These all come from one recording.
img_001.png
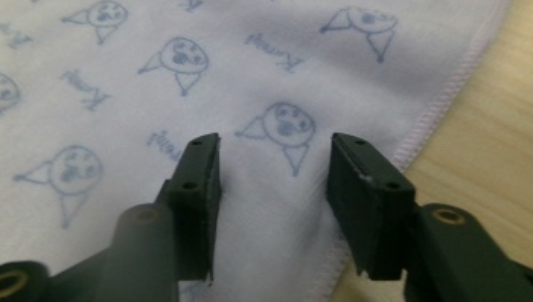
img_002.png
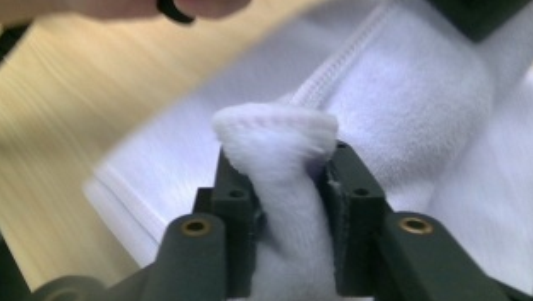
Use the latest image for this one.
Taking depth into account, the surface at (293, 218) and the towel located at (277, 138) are two centimetres apart.
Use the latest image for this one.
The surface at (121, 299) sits six centimetres from the camera.
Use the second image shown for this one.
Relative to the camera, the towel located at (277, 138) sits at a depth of nine centimetres.
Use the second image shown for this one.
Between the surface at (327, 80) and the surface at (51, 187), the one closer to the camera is the surface at (327, 80).
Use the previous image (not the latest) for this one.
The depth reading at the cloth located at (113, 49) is sixteen centimetres.
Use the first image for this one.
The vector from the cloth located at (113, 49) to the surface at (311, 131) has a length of eleven centimetres.
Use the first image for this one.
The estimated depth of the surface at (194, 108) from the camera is thirteen centimetres.
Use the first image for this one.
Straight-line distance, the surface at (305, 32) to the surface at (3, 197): thirteen centimetres.
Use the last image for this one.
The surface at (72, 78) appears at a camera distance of twenty-eight centimetres.
